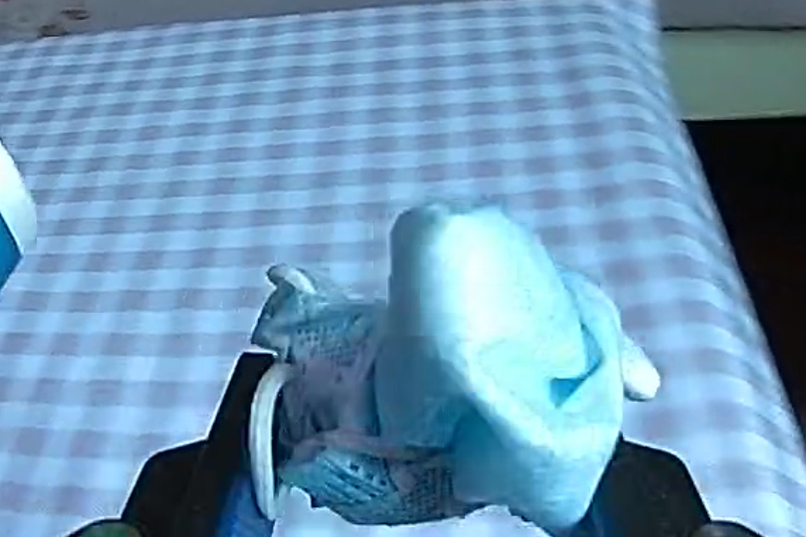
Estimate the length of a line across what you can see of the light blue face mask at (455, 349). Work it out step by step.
True span ≈ 3.5 cm
Opposite edges: (447, 516), (463, 209)
Apparent span = sqrt((463 - 447)^2 + (516 - 209)^2) = 307 px
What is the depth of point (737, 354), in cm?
34.7
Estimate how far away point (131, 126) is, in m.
0.527
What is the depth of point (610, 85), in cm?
51.2
